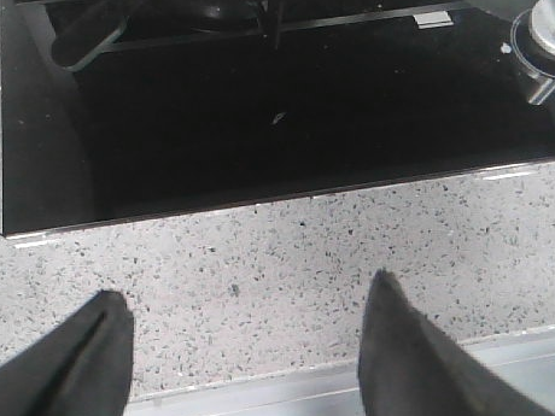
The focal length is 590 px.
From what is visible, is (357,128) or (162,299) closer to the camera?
(162,299)

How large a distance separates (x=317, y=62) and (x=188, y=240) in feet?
0.411

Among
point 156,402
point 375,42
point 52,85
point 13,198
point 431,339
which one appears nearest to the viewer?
point 431,339

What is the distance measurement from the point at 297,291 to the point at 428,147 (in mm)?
105

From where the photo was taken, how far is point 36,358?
8.6 cm

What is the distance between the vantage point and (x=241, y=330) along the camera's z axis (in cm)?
27.7

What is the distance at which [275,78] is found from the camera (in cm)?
32.7

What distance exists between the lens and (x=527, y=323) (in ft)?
0.947

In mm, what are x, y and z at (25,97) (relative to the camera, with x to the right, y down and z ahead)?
(-134, -59, 313)

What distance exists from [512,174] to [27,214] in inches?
9.82

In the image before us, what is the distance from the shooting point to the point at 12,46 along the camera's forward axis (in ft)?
1.064

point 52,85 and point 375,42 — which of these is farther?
point 375,42

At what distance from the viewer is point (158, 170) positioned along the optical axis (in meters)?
0.302

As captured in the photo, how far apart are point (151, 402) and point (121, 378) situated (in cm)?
16.7

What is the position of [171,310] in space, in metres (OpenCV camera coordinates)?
(-0.050, 0.048, 0.278)

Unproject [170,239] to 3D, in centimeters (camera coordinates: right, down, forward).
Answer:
(-5.3, 1.6, 29.1)

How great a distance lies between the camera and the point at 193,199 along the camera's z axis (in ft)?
0.974

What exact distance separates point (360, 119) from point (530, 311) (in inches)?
5.01

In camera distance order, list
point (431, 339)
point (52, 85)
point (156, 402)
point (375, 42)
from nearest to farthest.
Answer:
point (431, 339) → point (156, 402) → point (52, 85) → point (375, 42)

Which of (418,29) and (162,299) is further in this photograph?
(418,29)

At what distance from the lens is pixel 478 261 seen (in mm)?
299

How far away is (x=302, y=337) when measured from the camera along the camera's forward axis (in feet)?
0.913

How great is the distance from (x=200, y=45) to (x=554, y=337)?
9.29 inches
